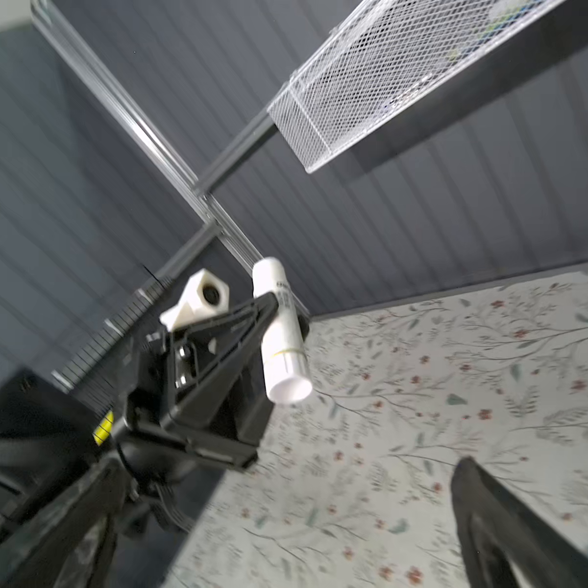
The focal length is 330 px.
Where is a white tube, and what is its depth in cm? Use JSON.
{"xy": [282, 336], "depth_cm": 18.5}
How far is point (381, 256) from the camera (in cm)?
72.5
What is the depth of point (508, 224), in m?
0.54
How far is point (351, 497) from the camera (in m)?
0.48
